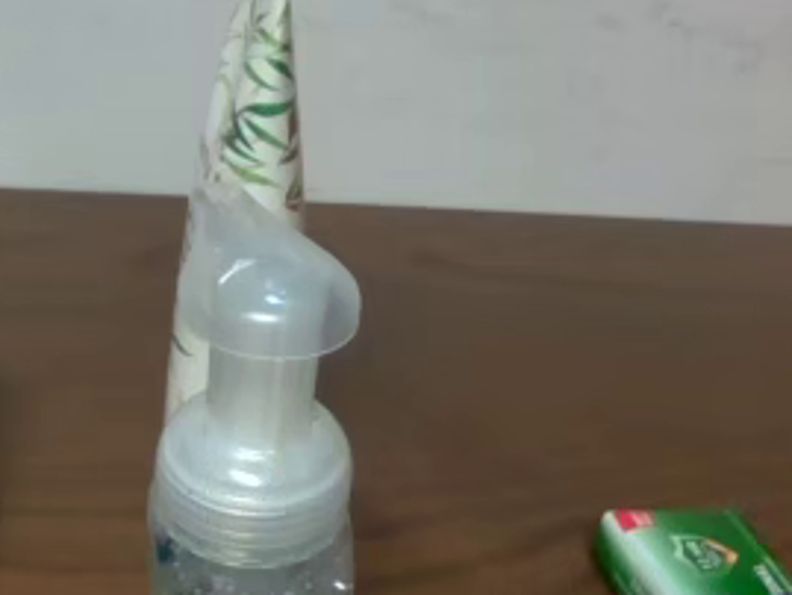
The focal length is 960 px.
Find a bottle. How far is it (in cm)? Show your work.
Location: (248, 499)
Edge pixels: (151, 517), (348, 521)
Size in the image = sqrt((348 - 151)^2 + (521 - 517)^2) = 197 px
Physical size ≈ 4.1 cm
Distance from the camera = focal length * physical size / size in the image = 960 * 4.1 / 197 = 20.0 cm
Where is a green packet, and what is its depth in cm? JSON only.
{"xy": [693, 572], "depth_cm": 31.7}
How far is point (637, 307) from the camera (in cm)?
53.8
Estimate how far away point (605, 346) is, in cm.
49.9
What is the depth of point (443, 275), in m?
0.553
